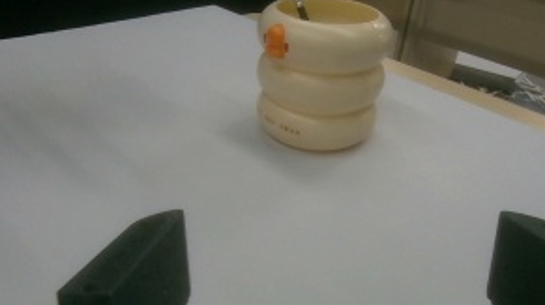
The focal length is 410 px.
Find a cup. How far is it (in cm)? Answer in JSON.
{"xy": [319, 66], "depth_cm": 27.9}
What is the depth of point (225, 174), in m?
0.298
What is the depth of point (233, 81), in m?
0.420
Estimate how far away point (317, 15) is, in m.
0.334
